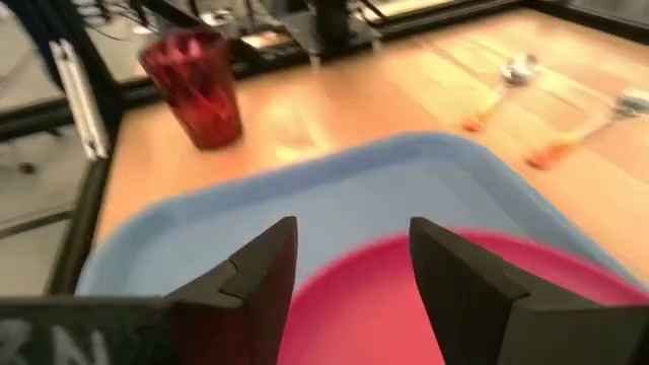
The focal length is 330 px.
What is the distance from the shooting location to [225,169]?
36.4 centimetres

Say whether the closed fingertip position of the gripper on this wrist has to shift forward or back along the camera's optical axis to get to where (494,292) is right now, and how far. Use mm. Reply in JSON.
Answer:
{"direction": "back", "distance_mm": 46}

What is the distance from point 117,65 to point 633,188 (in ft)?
2.05

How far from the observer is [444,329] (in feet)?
0.27

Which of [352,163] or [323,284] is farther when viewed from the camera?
[352,163]

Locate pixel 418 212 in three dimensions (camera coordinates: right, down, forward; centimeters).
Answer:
(8.2, 2.6, 28.4)

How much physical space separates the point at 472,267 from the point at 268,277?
46 millimetres

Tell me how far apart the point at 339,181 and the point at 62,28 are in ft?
1.30

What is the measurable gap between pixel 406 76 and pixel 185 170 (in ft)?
1.13

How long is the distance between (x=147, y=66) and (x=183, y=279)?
0.22 metres

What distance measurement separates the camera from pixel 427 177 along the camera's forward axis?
31.7cm

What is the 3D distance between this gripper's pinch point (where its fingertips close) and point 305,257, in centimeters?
15.9

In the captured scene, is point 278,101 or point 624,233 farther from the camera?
point 278,101

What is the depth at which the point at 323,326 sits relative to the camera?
194mm

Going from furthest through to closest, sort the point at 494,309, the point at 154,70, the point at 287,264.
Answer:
1. the point at 154,70
2. the point at 287,264
3. the point at 494,309

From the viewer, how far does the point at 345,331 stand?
0.19m

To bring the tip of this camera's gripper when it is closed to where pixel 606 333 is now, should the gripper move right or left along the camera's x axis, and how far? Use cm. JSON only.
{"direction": "right", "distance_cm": 2.6}

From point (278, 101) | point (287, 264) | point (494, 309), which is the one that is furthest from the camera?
point (278, 101)

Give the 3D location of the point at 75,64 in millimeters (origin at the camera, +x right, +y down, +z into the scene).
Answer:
(-319, -152, 411)

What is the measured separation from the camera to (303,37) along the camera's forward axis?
553 mm

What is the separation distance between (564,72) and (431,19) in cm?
25.5

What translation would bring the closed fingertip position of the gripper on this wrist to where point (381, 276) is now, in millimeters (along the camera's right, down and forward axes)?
(28, 44, 107)

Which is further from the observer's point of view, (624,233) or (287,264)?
(624,233)

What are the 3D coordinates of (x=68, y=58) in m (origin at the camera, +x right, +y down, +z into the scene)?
(-0.326, -0.159, 0.408)

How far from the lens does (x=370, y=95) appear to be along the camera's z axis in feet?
1.50

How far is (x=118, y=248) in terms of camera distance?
0.26 metres

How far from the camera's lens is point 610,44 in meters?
0.51
